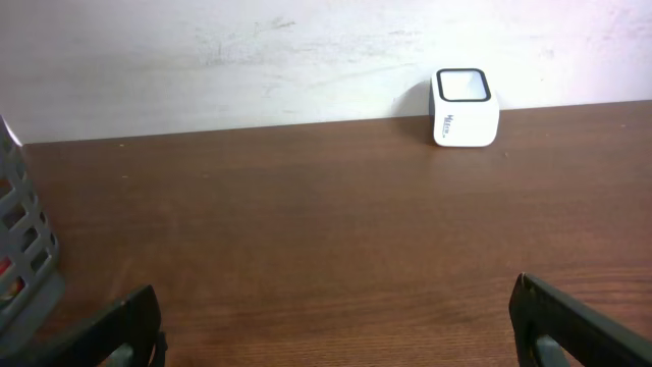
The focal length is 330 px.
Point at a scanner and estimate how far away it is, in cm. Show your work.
Pixel: (466, 107)
Opposite edges: (433, 107), (498, 107)
Apparent span = 498 - 433 = 65 px
Real span ≈ 9.2 cm
Depth = focal length * real span / apparent span = 330 * 9.2 / 65 = 46.7 cm
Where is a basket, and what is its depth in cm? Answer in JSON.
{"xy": [24, 259], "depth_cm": 24.5}
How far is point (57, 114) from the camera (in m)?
0.59
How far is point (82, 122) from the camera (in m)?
0.60
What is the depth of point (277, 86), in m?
0.58
